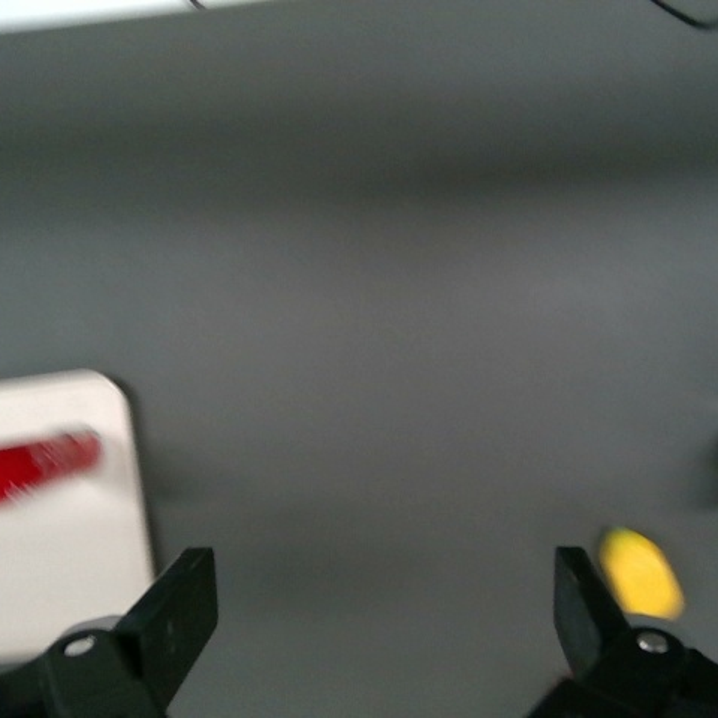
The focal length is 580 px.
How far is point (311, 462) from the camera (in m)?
0.543
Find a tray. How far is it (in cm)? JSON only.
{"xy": [20, 584], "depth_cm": 55.7}
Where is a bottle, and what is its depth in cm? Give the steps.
Position in the image: (11, 470)
Endpoints: (4, 446), (22, 494)
Size in pixels = √((22 - 4)² + (494 - 446)²) = 51 px
Real size ≈ 3.9 cm
Distance = focal length · real size / size in pixels = 580 · 3.9 / 51 = 44.4 cm
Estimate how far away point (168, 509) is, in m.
0.550
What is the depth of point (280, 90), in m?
0.533
